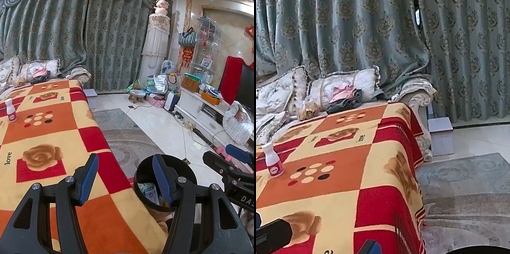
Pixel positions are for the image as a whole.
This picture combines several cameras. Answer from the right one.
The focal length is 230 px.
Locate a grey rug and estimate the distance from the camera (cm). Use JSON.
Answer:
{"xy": [470, 187], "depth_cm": 118.2}

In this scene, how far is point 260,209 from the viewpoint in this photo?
0.54m

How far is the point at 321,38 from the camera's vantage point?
2032 mm

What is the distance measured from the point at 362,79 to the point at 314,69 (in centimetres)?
61.2

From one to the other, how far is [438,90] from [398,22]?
740 mm

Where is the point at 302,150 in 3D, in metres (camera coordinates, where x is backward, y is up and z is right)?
(-0.859, -0.074, -0.310)

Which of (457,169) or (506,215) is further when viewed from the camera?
(457,169)

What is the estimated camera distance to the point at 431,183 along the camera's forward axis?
50.99 inches

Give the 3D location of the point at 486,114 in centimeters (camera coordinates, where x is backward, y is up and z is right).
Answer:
(-216.1, 15.1, 100.8)

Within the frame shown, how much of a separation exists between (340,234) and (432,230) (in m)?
0.69

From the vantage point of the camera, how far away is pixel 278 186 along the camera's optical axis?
622 millimetres

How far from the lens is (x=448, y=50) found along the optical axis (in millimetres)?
2026

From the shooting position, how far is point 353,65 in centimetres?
204.4

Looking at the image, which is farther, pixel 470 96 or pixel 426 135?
pixel 470 96

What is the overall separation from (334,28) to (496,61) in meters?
1.54

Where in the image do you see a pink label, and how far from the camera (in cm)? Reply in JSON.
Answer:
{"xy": [273, 162], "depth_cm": 69.1}

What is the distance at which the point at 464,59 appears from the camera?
2.04 metres

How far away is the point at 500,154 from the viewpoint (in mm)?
1472

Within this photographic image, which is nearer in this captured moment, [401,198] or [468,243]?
[401,198]
